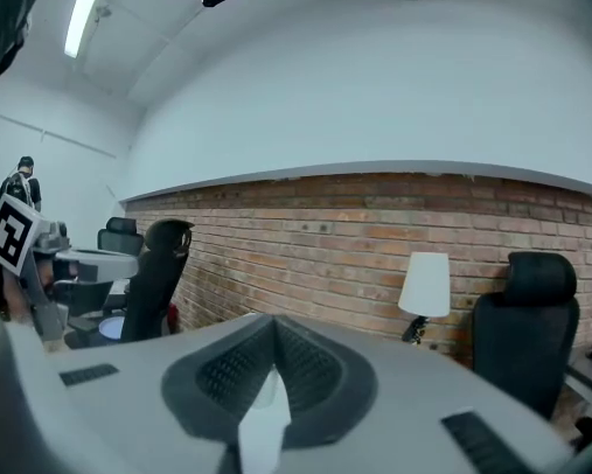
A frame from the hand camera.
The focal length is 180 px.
estimated depth of the point at (127, 102) (centimetres) = 176
closest to lens, the point at (203, 168) or the point at (367, 270) = point at (367, 270)
the point at (249, 117) minus the point at (384, 235) depth (centimetres) = 18
closer to camera (the point at (389, 299) vs the point at (190, 131)) = point at (389, 299)
